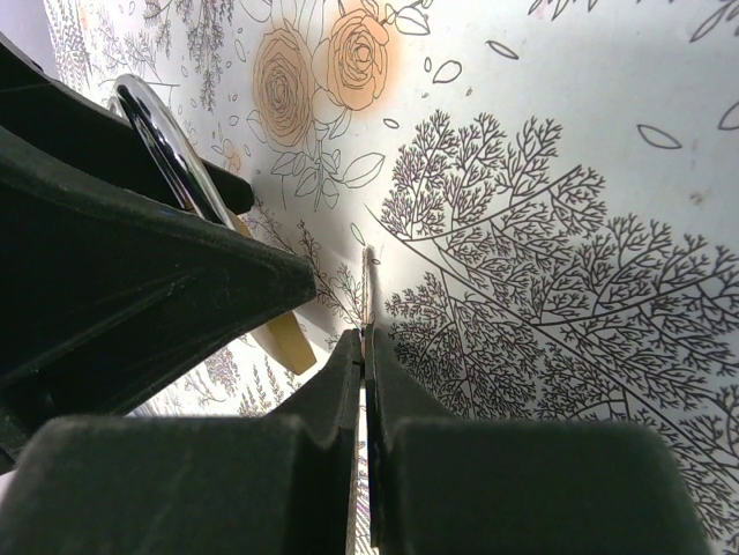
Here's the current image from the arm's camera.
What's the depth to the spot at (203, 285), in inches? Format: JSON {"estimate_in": 5.1}
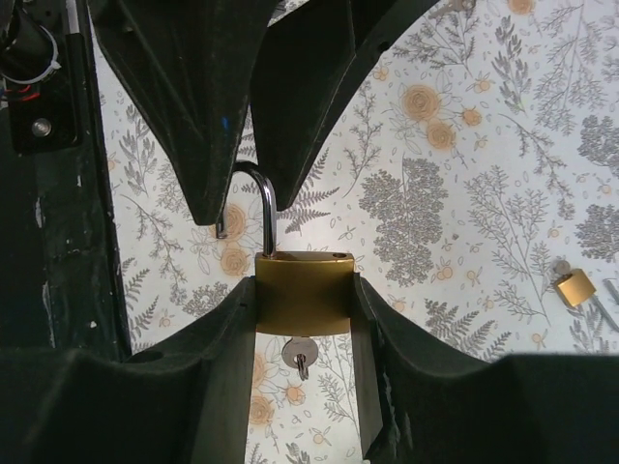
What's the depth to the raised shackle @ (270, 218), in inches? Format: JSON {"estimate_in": 5.6}
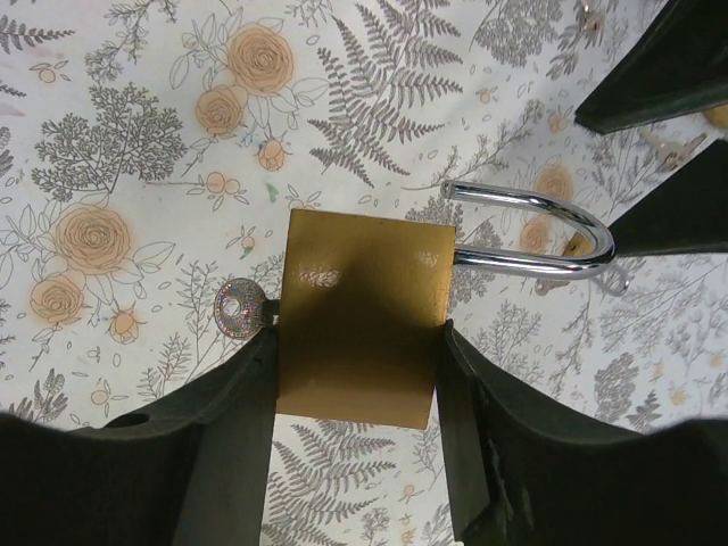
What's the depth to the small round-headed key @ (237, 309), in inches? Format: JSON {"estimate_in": 5.8}
